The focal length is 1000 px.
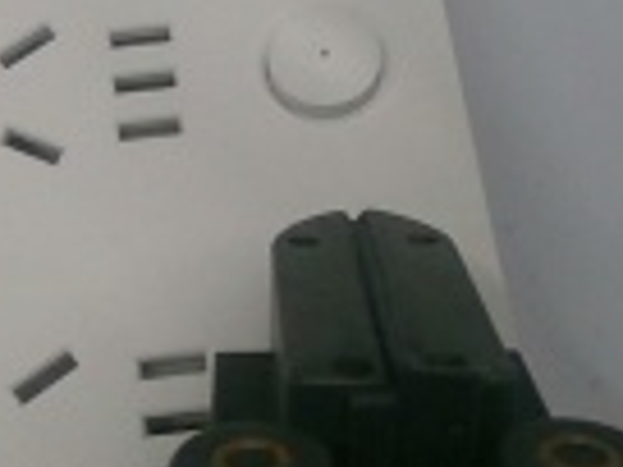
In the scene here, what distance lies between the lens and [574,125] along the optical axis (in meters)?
0.157

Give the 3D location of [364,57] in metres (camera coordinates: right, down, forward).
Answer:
(0.006, -0.021, 0.121)

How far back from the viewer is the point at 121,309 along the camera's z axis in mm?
110

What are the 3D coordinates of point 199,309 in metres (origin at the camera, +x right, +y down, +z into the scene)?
(-0.013, 0.008, 0.111)

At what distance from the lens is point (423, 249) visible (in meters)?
0.090

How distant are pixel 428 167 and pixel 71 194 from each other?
0.042m

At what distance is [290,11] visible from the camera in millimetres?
124

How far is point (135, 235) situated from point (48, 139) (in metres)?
0.016

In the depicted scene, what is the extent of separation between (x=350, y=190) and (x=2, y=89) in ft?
0.143

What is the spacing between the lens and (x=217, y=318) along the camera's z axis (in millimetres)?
111

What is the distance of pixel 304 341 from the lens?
7.9 cm

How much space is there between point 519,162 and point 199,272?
2.47 inches

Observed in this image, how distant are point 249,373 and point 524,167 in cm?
8.0

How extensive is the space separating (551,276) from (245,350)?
0.061m

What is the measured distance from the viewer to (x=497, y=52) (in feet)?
0.525

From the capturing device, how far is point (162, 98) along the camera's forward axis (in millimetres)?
119

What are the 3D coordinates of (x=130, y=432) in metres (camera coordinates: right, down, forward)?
(-0.020, 0.021, 0.106)

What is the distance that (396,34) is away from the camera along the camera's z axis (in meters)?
0.124
